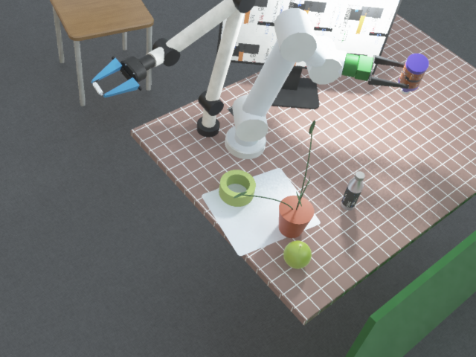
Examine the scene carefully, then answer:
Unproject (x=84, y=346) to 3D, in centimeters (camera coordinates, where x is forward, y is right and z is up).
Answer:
(240.3, -61.2, -67.2)

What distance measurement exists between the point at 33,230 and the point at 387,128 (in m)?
1.615

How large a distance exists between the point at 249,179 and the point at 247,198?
0.227 feet

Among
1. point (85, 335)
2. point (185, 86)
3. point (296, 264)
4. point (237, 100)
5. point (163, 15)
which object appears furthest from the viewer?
point (163, 15)

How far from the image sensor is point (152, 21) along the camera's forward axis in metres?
3.074

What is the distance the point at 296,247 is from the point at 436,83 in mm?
1114

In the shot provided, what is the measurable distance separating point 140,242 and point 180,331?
471 mm

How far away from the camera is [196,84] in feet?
11.462

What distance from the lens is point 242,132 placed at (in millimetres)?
1965

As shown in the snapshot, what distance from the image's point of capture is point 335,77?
76.95 inches

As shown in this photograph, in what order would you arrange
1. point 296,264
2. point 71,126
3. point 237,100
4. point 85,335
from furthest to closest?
1. point 71,126
2. point 85,335
3. point 237,100
4. point 296,264

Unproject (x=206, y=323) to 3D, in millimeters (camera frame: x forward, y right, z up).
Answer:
(2533, -133, -608)

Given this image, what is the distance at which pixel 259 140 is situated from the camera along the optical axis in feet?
6.802

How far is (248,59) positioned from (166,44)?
42.8 cm

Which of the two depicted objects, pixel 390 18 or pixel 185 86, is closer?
pixel 390 18

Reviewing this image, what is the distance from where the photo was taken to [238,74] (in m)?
3.599

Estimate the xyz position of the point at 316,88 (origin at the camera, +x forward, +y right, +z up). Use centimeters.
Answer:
(232.6, 30.3, 34.6)

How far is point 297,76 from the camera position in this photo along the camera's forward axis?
225.5 centimetres

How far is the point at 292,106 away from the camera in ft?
7.374

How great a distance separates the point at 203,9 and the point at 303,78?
1.843 m

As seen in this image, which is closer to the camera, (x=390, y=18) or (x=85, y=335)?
(x=390, y=18)

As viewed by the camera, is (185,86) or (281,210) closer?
(281,210)

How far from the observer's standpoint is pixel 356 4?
2.006 meters
